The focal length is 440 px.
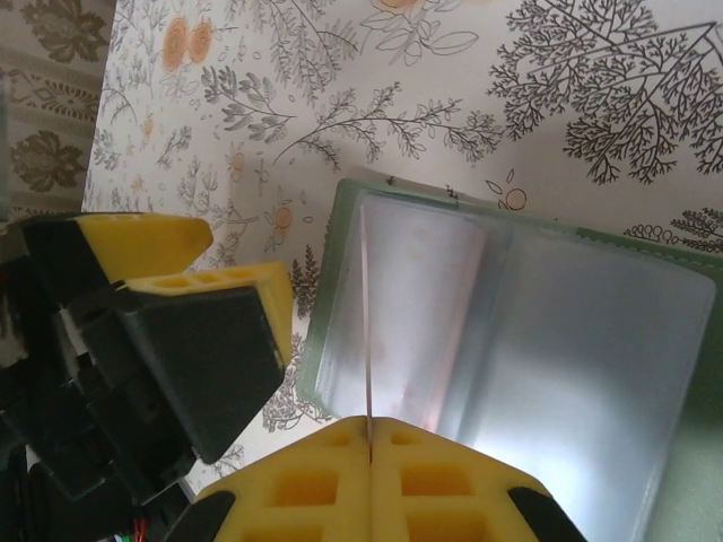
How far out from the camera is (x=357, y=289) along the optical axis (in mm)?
194

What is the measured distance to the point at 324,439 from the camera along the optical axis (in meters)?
0.080

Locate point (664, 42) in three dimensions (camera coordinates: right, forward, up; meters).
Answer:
(0.085, 0.123, 0.065)

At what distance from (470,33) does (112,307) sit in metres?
0.153

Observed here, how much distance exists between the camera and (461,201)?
16.4 centimetres

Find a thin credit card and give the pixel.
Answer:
[366,320]

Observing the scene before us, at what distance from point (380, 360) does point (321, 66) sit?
5.76 inches

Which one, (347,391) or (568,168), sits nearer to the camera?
(568,168)

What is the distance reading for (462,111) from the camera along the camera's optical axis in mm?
165

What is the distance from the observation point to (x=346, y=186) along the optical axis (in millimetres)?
204

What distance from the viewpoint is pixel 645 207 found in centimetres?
12.5

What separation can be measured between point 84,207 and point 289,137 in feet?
1.085

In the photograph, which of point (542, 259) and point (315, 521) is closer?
point (315, 521)

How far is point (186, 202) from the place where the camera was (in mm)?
305

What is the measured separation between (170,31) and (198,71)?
0.212 feet

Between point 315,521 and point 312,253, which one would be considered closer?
point 315,521

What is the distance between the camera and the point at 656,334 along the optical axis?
0.120 meters

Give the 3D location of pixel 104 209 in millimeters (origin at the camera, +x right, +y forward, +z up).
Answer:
(-245, 411, 58)
